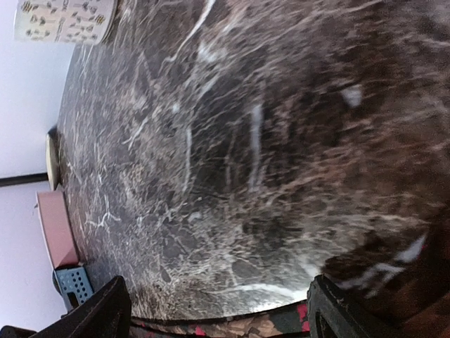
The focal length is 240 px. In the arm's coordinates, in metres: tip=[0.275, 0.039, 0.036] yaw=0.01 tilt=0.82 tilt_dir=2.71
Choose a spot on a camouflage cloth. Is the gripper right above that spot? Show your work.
Camouflage cloth: at (286, 320)
Where the gripper would land: (262, 264)
Offset right in the image ≈ 0.019 m
Offset up in the image ≈ -0.029 m
Image right, in the arm's axes = (cos(yaw), sin(yaw)) = (cos(0.01), sin(0.01)) = (1.000, 0.010)
Image up, in the arm's axes = (-sin(yaw), cos(yaw)) = (-0.010, 1.000)
Move = offset right × image right + offset up × image up = 0.019 × (1.000, 0.010) + (-0.029) × (-0.010, 1.000) = (0.019, -0.029) m
New position = tip + move = (0.275, 0.039) + (0.019, -0.029) = (0.294, 0.010) m
Distance to move = √(0.019² + (-0.029)²) = 0.035 m
Lined up (within 0.02 m)? 0.035 ≥ 0.02, so no
